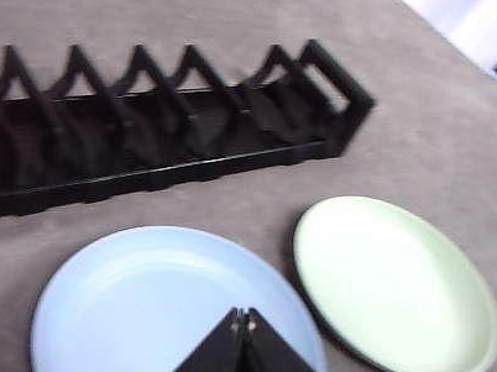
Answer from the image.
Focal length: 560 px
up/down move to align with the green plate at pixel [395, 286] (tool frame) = down: 175 millimetres
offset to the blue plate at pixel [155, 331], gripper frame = left: 62 millimetres; down: 146 millimetres; forward: 229 millimetres
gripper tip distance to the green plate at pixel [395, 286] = 419 millimetres
